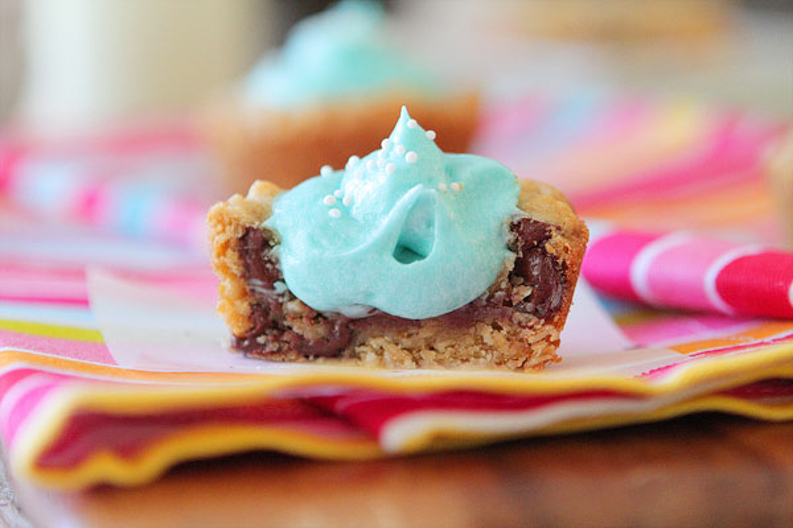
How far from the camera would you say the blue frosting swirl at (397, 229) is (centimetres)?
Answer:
around 24.4 centimetres
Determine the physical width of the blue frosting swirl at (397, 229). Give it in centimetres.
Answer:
around 3.9 centimetres
